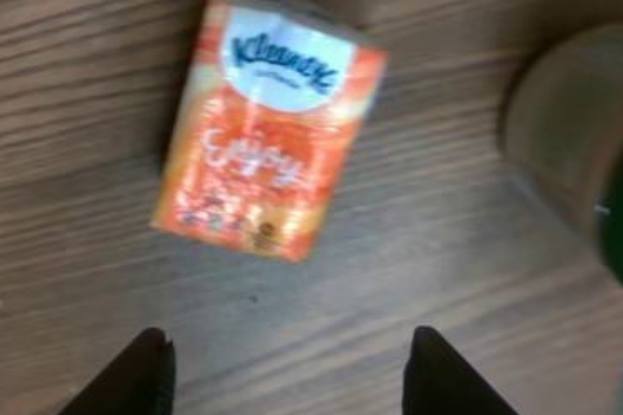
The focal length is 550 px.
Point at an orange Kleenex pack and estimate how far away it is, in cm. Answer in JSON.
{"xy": [286, 69], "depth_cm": 14.8}
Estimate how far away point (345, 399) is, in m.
0.240
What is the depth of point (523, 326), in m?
0.229
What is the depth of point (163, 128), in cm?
18.3
